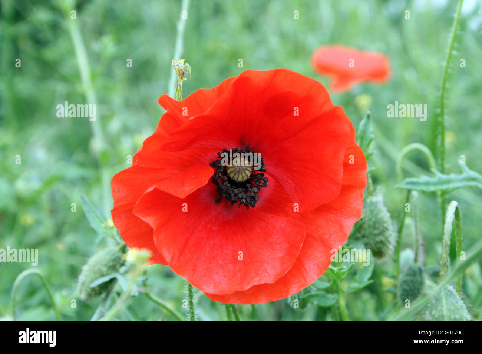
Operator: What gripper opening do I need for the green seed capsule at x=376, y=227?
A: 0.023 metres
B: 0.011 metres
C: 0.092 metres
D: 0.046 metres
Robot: B
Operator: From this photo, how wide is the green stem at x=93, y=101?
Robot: 0.003 metres
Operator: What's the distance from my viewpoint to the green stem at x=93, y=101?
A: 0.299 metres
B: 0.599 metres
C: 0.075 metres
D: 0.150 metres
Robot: A
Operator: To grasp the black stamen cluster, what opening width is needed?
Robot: 0.017 metres
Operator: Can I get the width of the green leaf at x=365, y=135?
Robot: 0.005 metres
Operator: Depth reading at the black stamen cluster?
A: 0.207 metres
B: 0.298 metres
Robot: A
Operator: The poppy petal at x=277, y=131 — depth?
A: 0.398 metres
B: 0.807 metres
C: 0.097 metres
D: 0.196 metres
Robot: D
